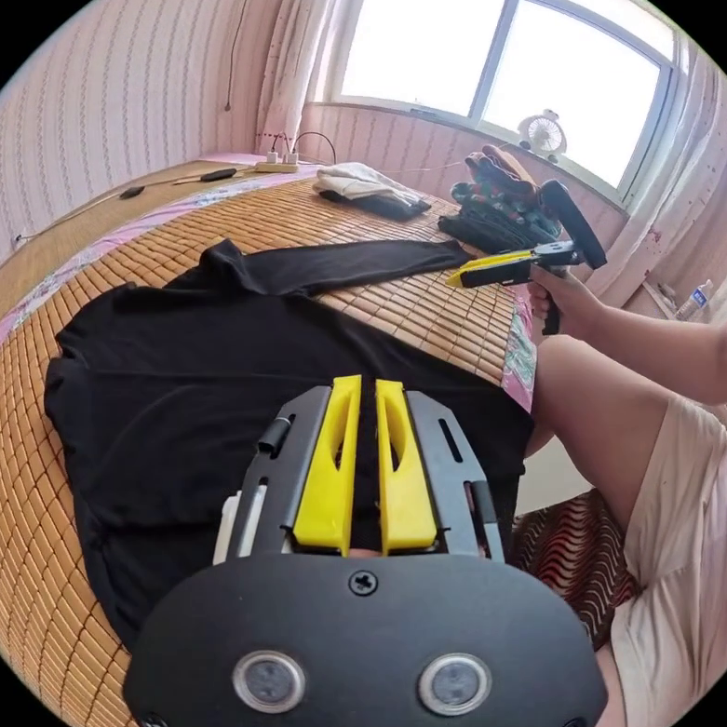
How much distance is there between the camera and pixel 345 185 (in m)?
0.668

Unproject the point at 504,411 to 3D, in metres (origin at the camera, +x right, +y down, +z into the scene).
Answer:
(0.173, 0.058, 0.293)

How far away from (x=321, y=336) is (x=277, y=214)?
0.470 meters

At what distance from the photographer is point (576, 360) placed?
31.6 centimetres

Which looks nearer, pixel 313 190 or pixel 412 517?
pixel 412 517

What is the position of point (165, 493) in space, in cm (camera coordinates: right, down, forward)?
(-17.6, 11.1, 17.6)

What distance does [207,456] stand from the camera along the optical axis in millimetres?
207

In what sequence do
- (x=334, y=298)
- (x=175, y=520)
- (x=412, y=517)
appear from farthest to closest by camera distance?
(x=334, y=298) → (x=175, y=520) → (x=412, y=517)

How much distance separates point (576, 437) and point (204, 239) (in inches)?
30.33

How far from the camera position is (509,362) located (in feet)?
1.213

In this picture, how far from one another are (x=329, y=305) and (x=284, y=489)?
1.012 ft

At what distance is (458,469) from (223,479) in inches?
8.11

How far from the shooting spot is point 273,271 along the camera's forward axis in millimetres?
409

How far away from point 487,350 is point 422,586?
0.379 meters

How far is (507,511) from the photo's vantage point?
0.219 meters

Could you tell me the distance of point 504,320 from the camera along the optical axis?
439 mm

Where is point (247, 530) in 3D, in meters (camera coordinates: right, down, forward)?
(-0.032, 0.044, 0.058)

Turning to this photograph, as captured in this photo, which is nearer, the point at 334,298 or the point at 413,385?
the point at 413,385

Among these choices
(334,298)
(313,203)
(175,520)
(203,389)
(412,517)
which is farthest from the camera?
(313,203)

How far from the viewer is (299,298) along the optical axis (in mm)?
359

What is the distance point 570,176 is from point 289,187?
4.846 feet

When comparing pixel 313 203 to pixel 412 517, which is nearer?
pixel 412 517

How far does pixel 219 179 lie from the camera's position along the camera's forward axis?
33.12 inches
